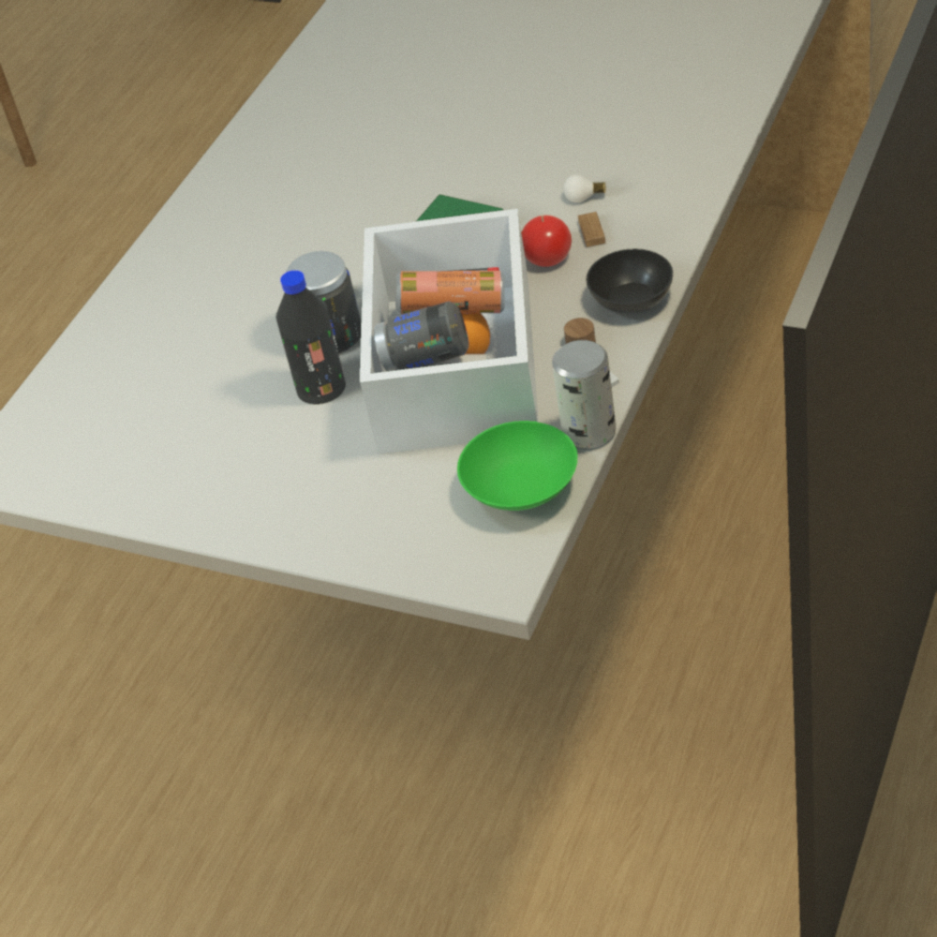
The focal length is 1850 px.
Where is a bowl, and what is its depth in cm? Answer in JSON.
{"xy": [630, 280], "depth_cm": 243.0}
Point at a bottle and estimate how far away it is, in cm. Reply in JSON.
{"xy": [308, 342], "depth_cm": 227.9}
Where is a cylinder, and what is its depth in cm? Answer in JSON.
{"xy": [579, 330], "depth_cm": 234.2}
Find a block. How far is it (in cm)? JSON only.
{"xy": [591, 229], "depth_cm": 250.6}
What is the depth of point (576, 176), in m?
2.555
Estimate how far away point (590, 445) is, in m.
2.216
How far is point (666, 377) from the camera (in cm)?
322.7
